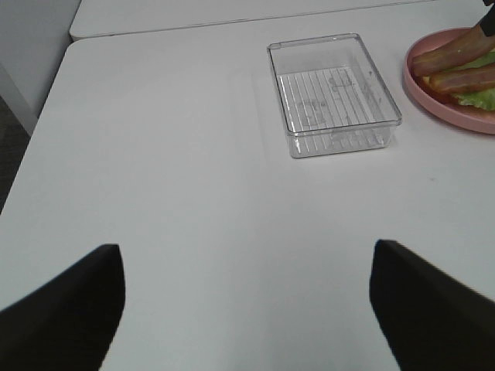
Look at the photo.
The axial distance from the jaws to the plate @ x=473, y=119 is 35 cm.
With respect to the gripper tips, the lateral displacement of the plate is 28 cm right.
